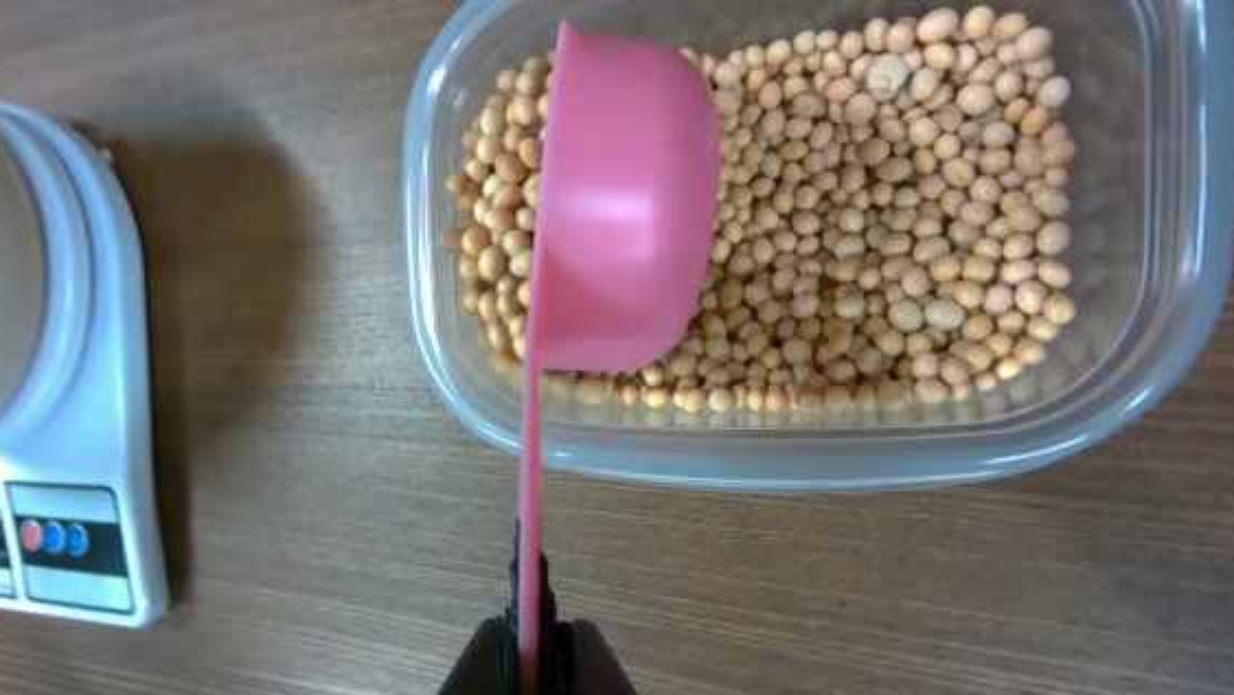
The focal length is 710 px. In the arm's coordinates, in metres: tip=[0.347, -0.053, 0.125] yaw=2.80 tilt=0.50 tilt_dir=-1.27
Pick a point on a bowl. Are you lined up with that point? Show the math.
Bowl: pixel (1149, 53)
Spot straight below the gripper: (678, 490)
Error right in the picture: about 0.092 m
Error up in the picture: about 0.095 m
Picture right, in the arm's axes = (cos(yaw), sin(yaw)) = (cos(2.80), sin(2.80)) = (-0.942, 0.335)
Picture up, in the arm's axes = (-sin(yaw), cos(yaw)) = (-0.335, -0.942)
Move = error right * picture right + error up * picture up = 0.092 * (-0.942, 0.335) + 0.095 * (-0.335, -0.942) = (-0.118, -0.059) m
Target = tip + move = (0.347, -0.053) + (-0.118, -0.059) = (0.229, -0.112) m
Length of the move = sqrt((-0.118)^2 + (-0.059)^2) = 0.132 m
Lined up (within 0.02 m)? 0.132 >= 0.02, so no
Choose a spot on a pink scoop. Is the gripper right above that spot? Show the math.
Pink scoop: pixel (627, 183)
Spot straight below the gripper: (678, 490)
Error right in the picture: about 0.005 m (as if seen from straight overhead; perspective puts the point's pixel left of the landing spot)
Error up in the picture: about 0.070 m
Picture right, in the arm's axes = (cos(yaw), sin(yaw)) = (cos(2.80), sin(2.80)) = (-0.942, 0.335)
Picture up, in the arm's axes = (-sin(yaw), cos(yaw)) = (-0.335, -0.942)
Move = error right * picture right + error up * picture up = 0.005 * (-0.942, 0.335) + 0.070 * (-0.335, -0.942) = (-0.028, -0.064) m
Target = tip + move = (0.347, -0.053) + (-0.028, -0.064) = (0.319, -0.117) m
Length of the move = sqrt((-0.028)^2 + (-0.064)^2) = 0.070 m
Lined up (within 0.02 m)? 0.070 >= 0.02, so no
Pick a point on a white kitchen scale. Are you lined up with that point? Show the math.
White kitchen scale: pixel (29, 511)
Spot straight below the gripper: (678, 490)
Error right in the picture: about -0.274 m
Error up in the picture: about -0.023 m
Picture right, in the arm's axes = (cos(yaw), sin(yaw)) = (cos(2.80), sin(2.80)) = (-0.942, 0.335)
Picture up, in the arm's axes = (-sin(yaw), cos(yaw)) = (-0.335, -0.942)
Move = error right * picture right + error up * picture up = -0.274 * (-0.942, 0.335) + (-0.023) * (-0.335, -0.942) = (0.266, -0.070) m
Target = tip + move = (0.347, -0.053) + (0.266, -0.070) = (0.613, -0.123) m
Length of the move = sqrt(0.266^2 + (-0.070)^2) = 0.275 m
Lined up (within 0.02 m)? 0.275 >= 0.02, so no
